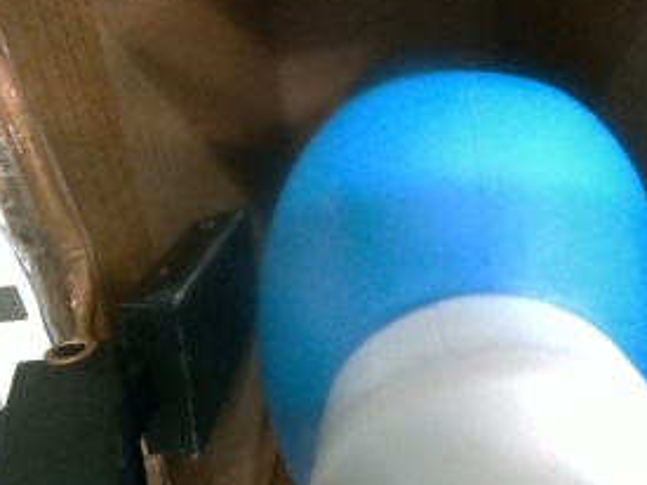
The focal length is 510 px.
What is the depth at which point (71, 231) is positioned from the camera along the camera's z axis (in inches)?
2.79

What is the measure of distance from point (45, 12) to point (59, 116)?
0.01 m

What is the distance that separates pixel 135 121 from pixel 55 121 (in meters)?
0.02

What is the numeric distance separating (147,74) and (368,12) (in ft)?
0.43

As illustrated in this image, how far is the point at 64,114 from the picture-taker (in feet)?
0.23

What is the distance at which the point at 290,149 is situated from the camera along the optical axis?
218mm

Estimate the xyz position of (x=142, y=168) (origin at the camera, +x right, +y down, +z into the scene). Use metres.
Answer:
(-0.032, -0.013, 0.092)

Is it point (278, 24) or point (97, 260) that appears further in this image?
point (278, 24)

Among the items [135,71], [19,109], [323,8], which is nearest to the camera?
[19,109]

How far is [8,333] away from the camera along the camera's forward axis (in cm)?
30.3

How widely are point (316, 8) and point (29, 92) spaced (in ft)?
0.52

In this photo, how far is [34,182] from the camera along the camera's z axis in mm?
66

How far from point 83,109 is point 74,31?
0.01 m

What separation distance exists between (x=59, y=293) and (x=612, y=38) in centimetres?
11.5

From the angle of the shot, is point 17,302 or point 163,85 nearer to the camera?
point 163,85

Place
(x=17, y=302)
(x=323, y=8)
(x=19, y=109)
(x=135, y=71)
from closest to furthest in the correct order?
(x=19, y=109) < (x=135, y=71) < (x=323, y=8) < (x=17, y=302)

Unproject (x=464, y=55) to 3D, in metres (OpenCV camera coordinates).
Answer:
(0.057, -0.076, 0.201)

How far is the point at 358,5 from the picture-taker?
199 mm

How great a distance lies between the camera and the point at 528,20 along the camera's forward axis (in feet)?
0.53

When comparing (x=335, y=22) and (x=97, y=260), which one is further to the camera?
(x=335, y=22)

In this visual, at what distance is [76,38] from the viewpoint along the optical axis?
0.07 meters

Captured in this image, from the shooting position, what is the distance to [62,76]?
0.235 feet

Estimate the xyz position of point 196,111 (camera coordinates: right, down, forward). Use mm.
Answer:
(-26, -27, 106)
